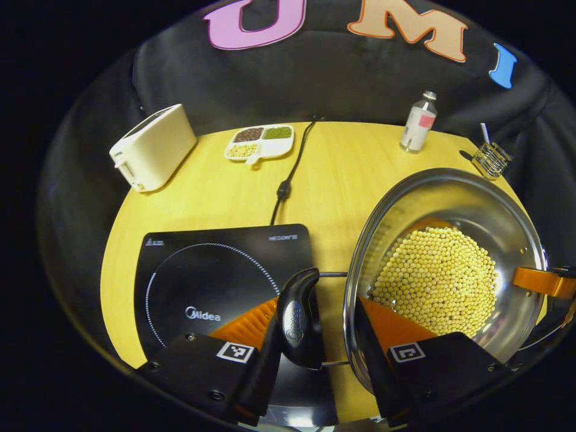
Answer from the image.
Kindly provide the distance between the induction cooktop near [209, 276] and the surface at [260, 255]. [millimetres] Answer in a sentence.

Measured in 3D, the distance from the induction cooktop near [209, 276] to the surface at [260, 255] is 72 millimetres.

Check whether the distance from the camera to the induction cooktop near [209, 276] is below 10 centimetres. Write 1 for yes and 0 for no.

0

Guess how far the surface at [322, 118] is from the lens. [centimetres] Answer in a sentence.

Looking through the camera, the surface at [322, 118] is about 49.0 centimetres away.

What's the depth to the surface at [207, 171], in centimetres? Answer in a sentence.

Seen from the camera, the surface at [207, 171] lies at a depth of 41.4 centimetres.

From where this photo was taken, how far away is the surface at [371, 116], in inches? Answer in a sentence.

Measured from the camera, the surface at [371, 116] is 18.0 inches away.

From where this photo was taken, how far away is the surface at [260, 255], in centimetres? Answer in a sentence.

Along the camera's viewing axis, the surface at [260, 255] is 22.4 centimetres out.

